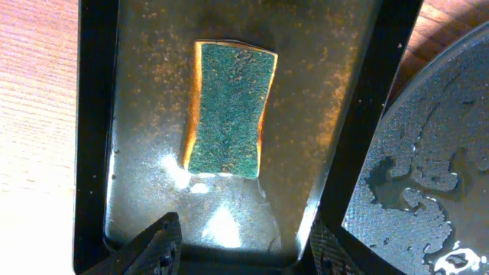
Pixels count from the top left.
Input: side-to-side offset of the sponge seen at <234, 65> from fingertips
(Unit: centimeters)
Output: Left: 0.7 cm.
Input: how far do the fingers have to go forward to get to the sponge seen at <234, 65>
(Unit: centimeters)
Output: Approximately 8.7 cm.
Input: How much up-down offset separates the sponge seen at <234, 65> from the TCP's approach line in the tool frame in centimeters?
Output: Up: 4.5 cm.
